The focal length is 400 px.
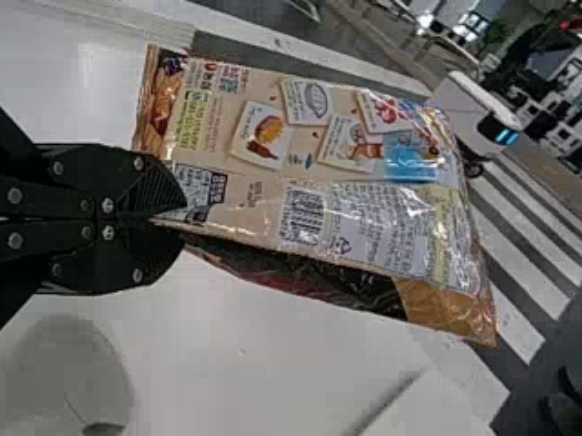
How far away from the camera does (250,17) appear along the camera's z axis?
3970mm

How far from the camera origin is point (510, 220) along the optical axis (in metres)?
3.475

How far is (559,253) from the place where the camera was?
3.518 metres

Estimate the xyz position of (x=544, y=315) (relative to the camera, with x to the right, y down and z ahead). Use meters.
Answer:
(1.630, 0.626, 2.447)

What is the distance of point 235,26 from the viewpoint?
11.531 feet

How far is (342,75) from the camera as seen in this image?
4.140 m

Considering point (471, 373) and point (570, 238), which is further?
point (570, 238)

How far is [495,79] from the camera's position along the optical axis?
6895mm

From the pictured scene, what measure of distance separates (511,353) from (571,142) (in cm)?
721.1

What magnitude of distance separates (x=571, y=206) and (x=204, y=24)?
5.264 meters

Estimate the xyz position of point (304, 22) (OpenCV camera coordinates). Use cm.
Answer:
(17.8, -251.9, 505.0)

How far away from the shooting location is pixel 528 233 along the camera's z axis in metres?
3.477

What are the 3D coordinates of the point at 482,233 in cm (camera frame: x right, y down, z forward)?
(145.4, 11.7, 292.0)

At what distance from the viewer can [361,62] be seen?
5025 mm

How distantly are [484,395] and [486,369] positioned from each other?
0.157 metres

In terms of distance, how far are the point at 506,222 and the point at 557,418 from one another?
79.58 inches

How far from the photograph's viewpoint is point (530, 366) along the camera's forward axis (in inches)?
77.10

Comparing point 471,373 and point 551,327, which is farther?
point 551,327

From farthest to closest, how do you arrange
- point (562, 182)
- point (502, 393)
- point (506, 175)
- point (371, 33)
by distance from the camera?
1. point (371, 33)
2. point (562, 182)
3. point (506, 175)
4. point (502, 393)

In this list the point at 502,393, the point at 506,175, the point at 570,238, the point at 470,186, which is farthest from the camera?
the point at 506,175

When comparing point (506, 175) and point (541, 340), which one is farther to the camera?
point (506, 175)

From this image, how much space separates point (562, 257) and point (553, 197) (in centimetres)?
203.6

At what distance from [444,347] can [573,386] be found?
0.889m
